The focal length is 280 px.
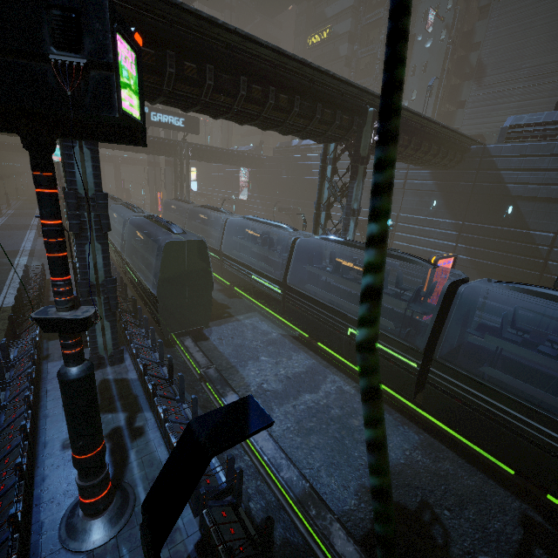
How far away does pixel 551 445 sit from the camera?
754 cm

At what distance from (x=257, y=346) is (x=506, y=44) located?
129 ft

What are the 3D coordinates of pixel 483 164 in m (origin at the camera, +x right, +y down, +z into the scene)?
(16.29, -9.14, 22.23)

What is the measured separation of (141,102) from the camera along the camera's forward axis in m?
4.30

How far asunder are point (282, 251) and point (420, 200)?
1753 cm

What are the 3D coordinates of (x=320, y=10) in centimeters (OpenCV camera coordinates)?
(668, -4338, 4500)

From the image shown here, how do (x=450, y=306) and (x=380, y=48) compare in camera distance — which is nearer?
(x=450, y=306)

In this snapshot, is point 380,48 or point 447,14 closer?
point 447,14

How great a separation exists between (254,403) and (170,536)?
627cm

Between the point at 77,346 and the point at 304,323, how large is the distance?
11590mm

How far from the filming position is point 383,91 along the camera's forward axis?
0.20 m

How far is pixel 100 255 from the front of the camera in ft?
32.2

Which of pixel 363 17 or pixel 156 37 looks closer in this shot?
pixel 156 37

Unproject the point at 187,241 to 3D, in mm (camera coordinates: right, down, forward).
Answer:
(-4268, -1760, 12945)

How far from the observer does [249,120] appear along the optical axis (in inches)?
503

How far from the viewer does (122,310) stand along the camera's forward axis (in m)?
14.3

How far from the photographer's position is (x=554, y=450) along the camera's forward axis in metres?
7.50

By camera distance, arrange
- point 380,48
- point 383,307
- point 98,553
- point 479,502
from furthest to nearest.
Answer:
1. point 380,48
2. point 383,307
3. point 479,502
4. point 98,553

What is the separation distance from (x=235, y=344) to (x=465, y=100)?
135 ft

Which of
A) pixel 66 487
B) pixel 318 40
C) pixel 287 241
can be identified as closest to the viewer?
pixel 66 487

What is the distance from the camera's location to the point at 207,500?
19.3ft

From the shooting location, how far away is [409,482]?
28.9 feet

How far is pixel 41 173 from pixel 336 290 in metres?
14.4
